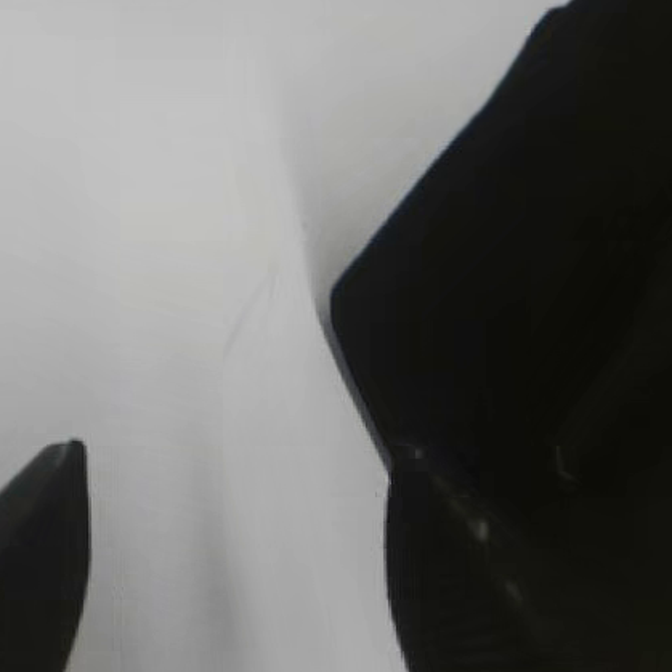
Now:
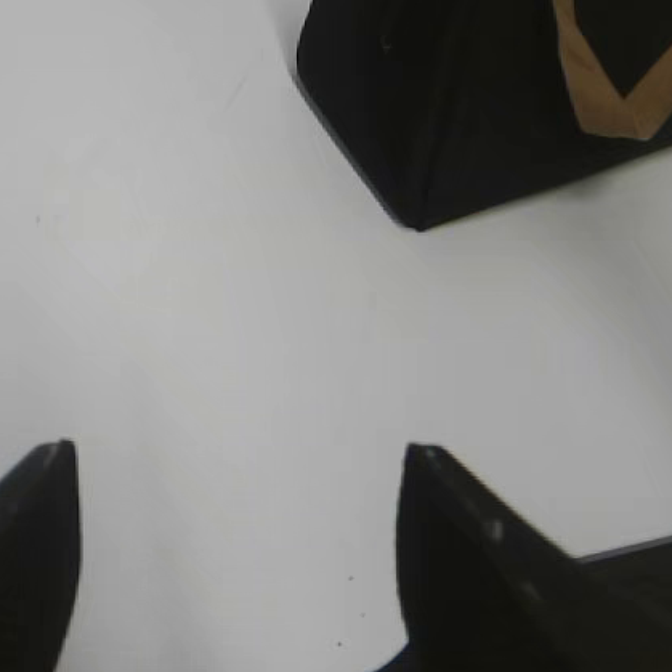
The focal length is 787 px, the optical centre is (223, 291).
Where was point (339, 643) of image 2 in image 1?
out of view
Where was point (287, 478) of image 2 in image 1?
out of view
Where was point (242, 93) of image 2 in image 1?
[244, 354]
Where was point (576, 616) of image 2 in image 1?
on the gripper
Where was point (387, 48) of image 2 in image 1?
[527, 419]
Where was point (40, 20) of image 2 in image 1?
out of view
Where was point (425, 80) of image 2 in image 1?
[617, 551]
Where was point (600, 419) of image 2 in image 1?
out of view
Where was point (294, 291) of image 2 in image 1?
out of view
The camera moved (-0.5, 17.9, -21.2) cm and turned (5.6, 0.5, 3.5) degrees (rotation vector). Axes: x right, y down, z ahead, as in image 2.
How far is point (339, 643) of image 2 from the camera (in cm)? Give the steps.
Same point in image 1: out of view, so can't triangulate
Depth ≈ 32.0 cm
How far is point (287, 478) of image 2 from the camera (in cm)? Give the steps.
Same point in image 1: out of view, so can't triangulate
Depth ≈ 35.9 cm
